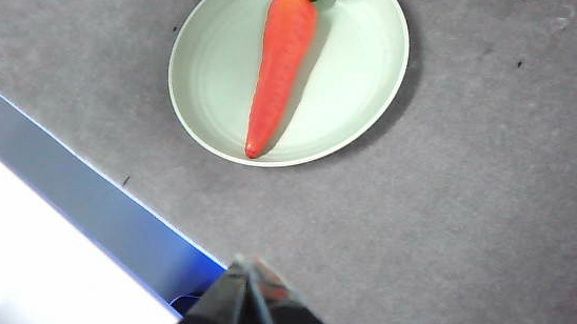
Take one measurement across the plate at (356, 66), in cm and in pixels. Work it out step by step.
Physical size ≈ 20.0 cm
Opposite edges: (170, 55), (406, 71)
Size in the image = √((406 - 170)² + (71 - 55)²) = 237 px
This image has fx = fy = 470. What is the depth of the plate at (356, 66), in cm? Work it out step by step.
Depth = focal length · physical size / size in the image = 470 · 20.0 / 237 = 39.7 cm
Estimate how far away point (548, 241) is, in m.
0.317
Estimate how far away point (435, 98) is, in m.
0.372
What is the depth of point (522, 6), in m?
0.378
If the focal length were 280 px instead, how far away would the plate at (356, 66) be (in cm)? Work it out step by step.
Depth = focal length · physical size / size in the image = 280 · 20.0 / 237 = 23.6 cm
